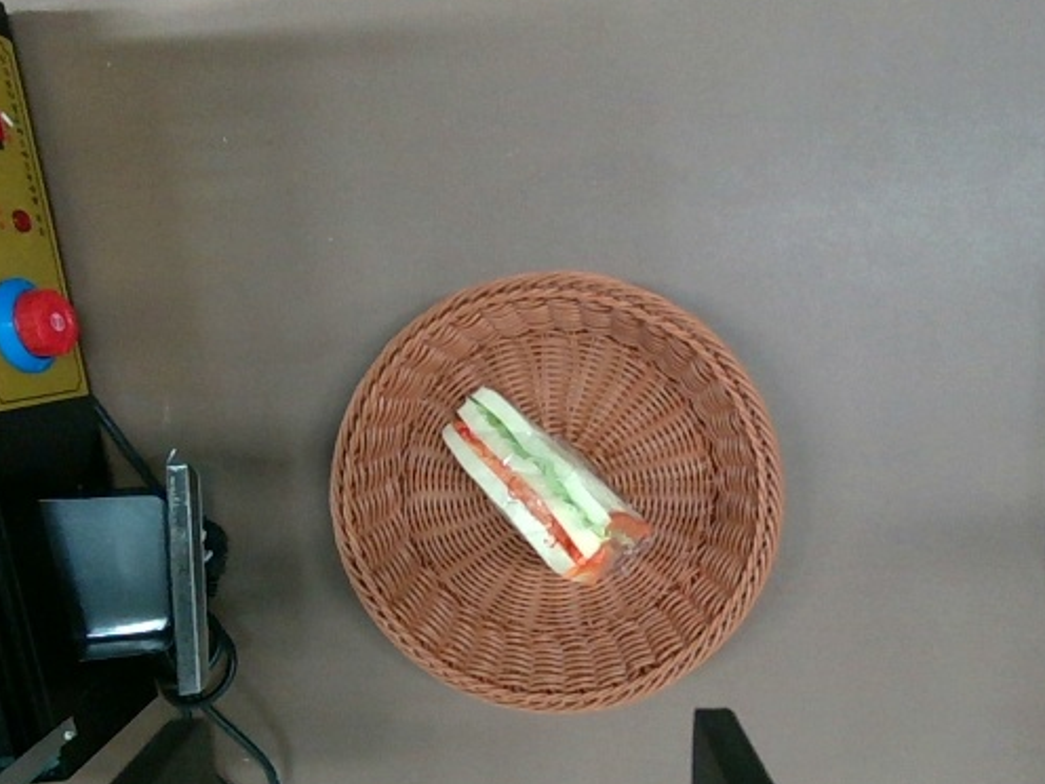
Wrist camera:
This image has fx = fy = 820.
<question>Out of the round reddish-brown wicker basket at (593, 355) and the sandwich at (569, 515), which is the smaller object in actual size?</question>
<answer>The sandwich.</answer>
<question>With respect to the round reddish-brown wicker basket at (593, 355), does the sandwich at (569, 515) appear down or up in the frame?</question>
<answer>Down.</answer>
